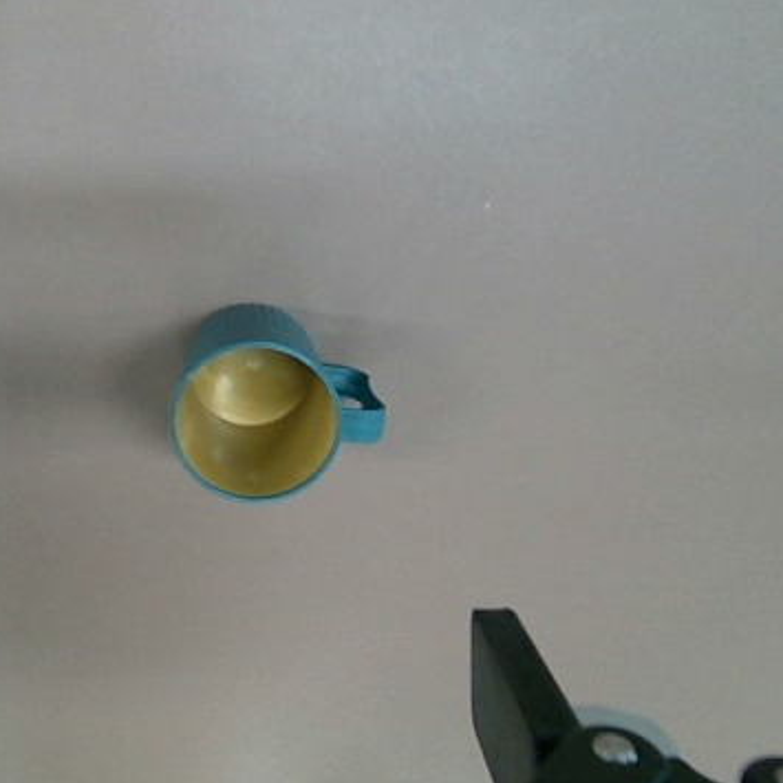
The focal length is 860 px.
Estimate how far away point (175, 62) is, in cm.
45.4
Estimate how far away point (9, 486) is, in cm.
51.1
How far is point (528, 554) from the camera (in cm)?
53.3
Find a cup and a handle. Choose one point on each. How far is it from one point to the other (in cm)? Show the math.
Cup: pixel (263, 413), depth ≈ 49.6 cm
Handle: pixel (362, 422), depth ≈ 42.1 cm
Difference in the image plane ≈ 5.0 cm
Depth difference = 49.6 − 42.1 = 7.5 cm
Distance = √(difference in the image plane² + depth difference²) = √(5.0² + 7.5²) = 9.0 cm
